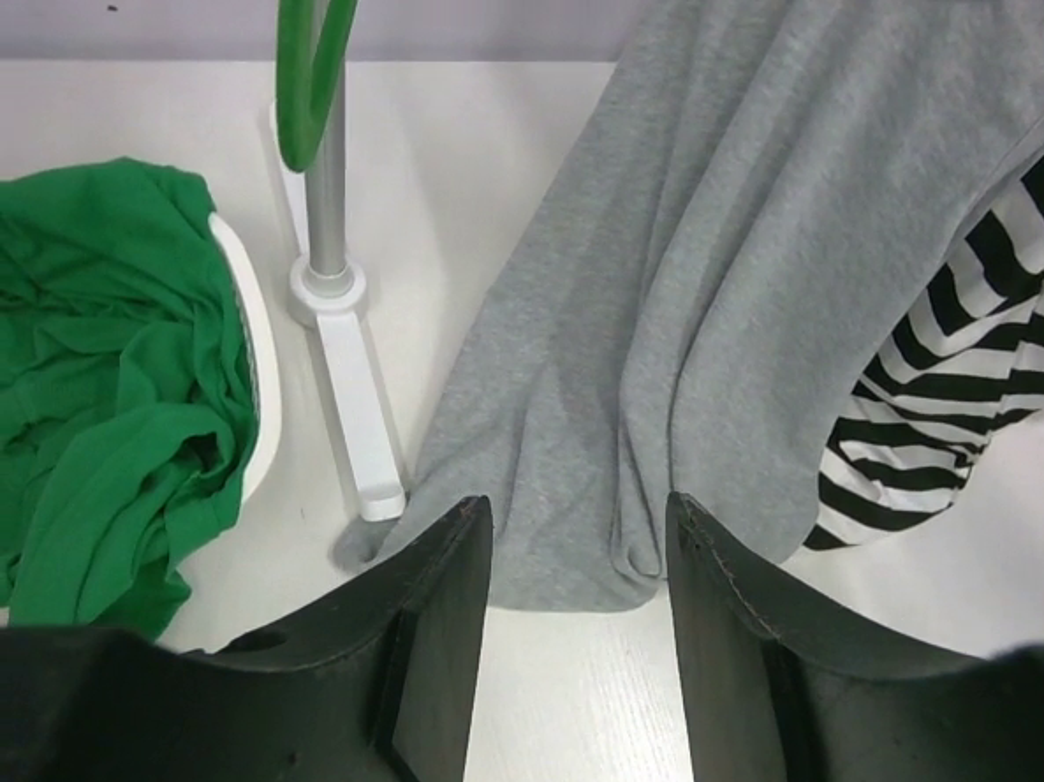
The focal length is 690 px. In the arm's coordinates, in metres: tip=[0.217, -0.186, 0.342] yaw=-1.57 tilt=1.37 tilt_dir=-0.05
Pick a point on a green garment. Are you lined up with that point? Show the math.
Green garment: at (127, 397)
Going straight down, the gripper lands at: (438, 694)
Error right in the picture ≈ -0.195 m
Error up in the picture ≈ 0.138 m
Picture right, in the arm's axes = (cos(yaw), sin(yaw)) = (cos(-1.57), sin(-1.57)) = (0.001, -1.000)
Picture up, in the arm's axes = (-sin(yaw), cos(yaw)) = (1.000, 0.001)
Move = error right × picture right + error up × picture up = -0.195 × (0.001, -1.000) + 0.138 × (1.000, 0.001) = (0.138, 0.195) m
New position = tip + move = (0.217, -0.186) + (0.138, 0.195) = (0.355, 0.009) m
Distance to move = √(0.138² + 0.195²) = 0.239 m
Lined up (within 0.02 m)? 0.239 ≥ 0.02, so no
